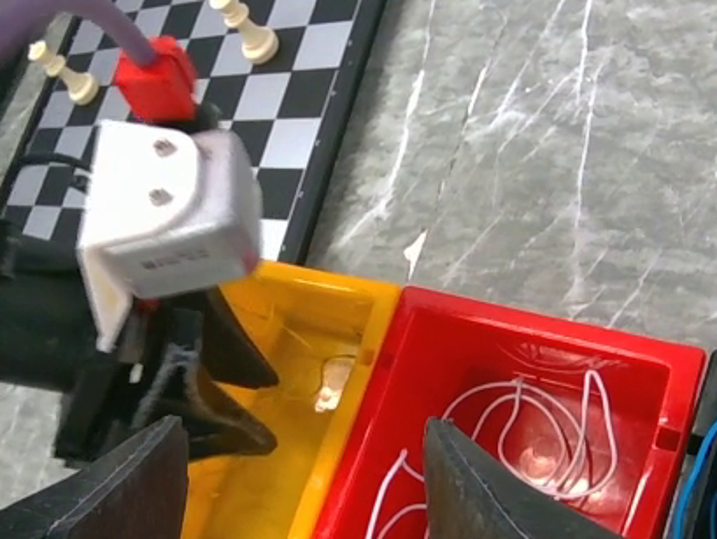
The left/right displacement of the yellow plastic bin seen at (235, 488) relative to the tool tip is 0.049 metres to the left.
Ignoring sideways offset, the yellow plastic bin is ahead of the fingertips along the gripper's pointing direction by 0.111 metres.
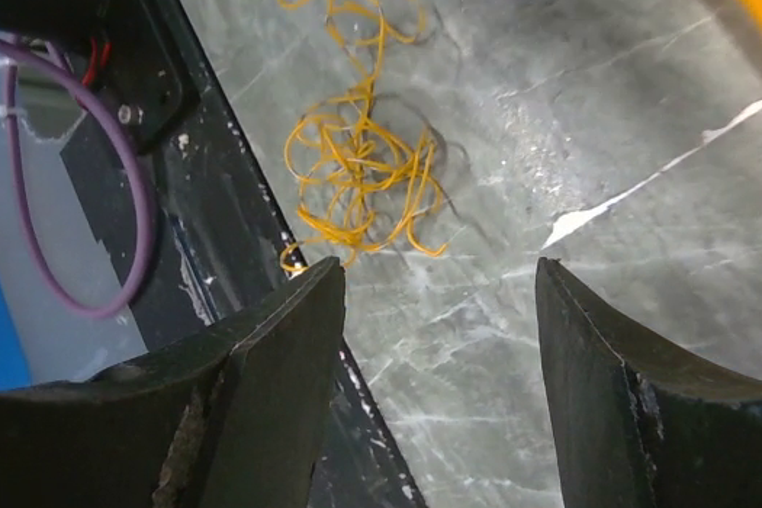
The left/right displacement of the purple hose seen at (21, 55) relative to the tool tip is 0.218 metres to the left.
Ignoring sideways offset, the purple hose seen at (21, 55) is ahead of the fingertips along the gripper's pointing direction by 0.157 metres.
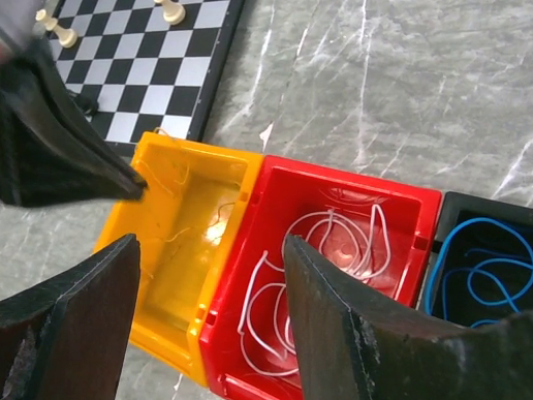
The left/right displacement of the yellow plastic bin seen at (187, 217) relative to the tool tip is 0.034 metres to the left.
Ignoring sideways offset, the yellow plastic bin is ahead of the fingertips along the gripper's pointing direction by 0.160 metres.
